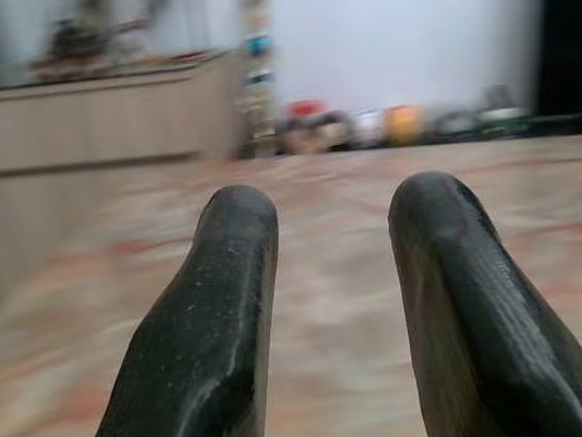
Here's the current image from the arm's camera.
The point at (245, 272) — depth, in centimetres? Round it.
7 cm

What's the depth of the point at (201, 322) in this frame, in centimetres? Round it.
6 cm

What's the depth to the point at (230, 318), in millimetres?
64 mm

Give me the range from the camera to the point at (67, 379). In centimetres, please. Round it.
41 cm

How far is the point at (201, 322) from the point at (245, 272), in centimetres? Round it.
1 cm

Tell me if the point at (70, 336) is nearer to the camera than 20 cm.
no

